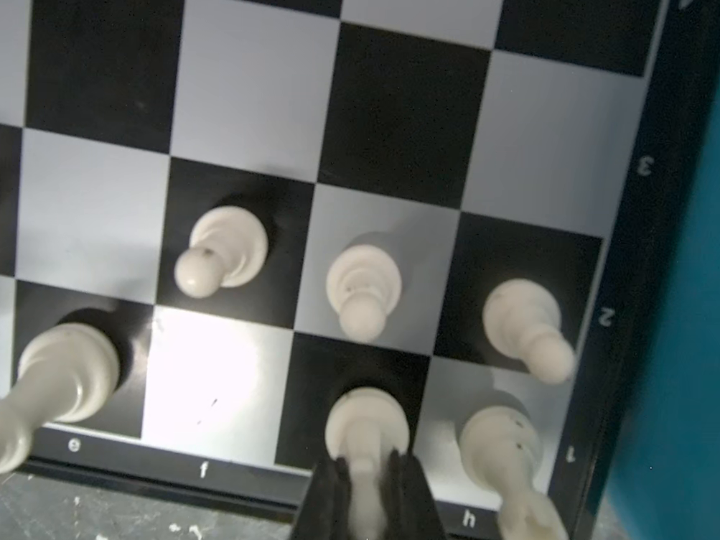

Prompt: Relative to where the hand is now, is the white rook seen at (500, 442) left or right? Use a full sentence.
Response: To reach the white rook seen at (500, 442), the hand has to go right.

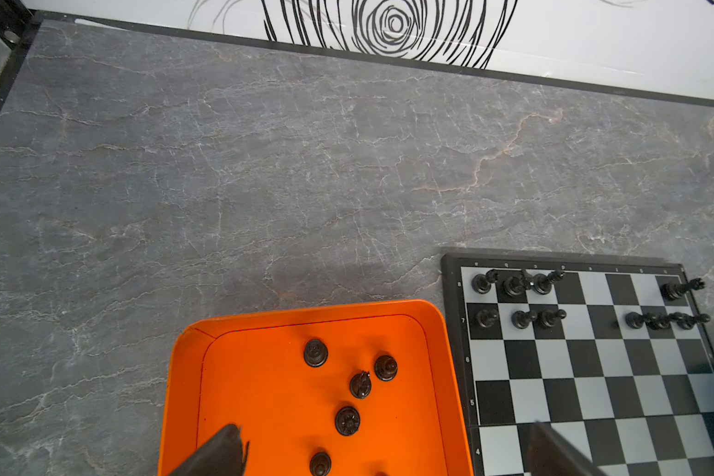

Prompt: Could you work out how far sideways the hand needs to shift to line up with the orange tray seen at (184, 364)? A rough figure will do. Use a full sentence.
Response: In the left-right direction, the orange tray seen at (184, 364) is displaced from the claw by 13 cm left.

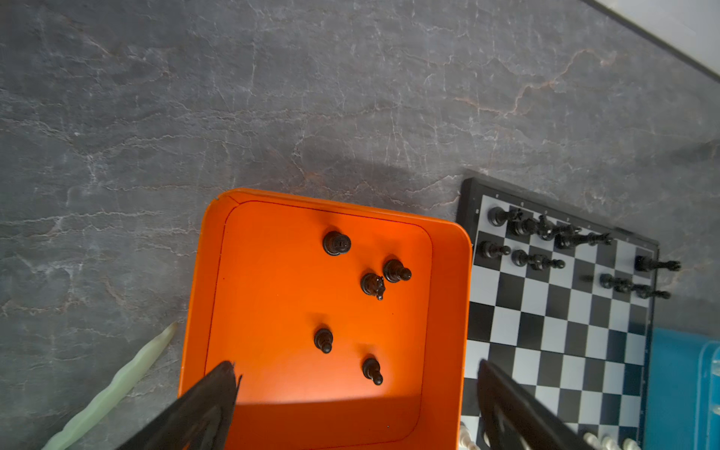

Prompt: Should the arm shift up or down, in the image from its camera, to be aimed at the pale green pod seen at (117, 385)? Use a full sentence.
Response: In the camera picture, the jaws need to travel toward the pale green pod seen at (117, 385) by going down.

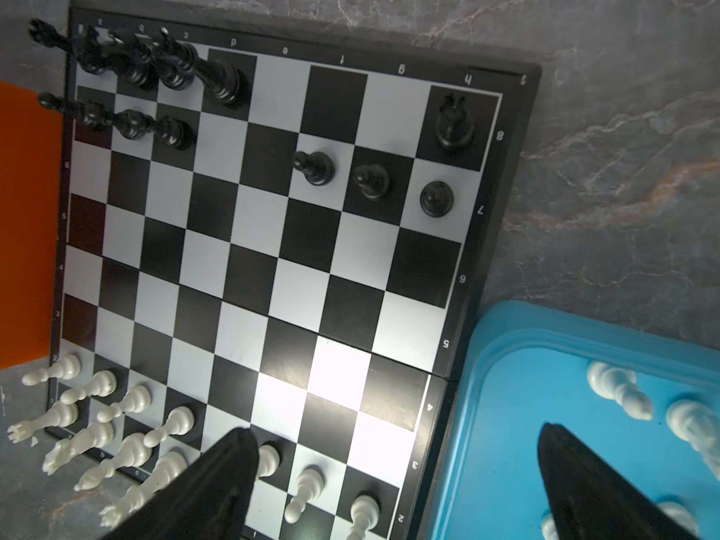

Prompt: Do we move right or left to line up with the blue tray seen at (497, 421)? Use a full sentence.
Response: The lateral correction needed for the blue tray seen at (497, 421) is to the right.

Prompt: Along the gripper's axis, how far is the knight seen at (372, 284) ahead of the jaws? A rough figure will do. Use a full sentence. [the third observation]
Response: Measured along the approach axis, the fingertips are short of the knight seen at (372, 284) by 10 cm.

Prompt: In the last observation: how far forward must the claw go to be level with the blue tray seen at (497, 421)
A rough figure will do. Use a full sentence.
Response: Looking down the gripper's axis, the fingertips are behind the blue tray seen at (497, 421) by 5 cm.

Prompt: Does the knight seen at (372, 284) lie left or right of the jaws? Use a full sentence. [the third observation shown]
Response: The lateral correction needed for the knight seen at (372, 284) is to the right.

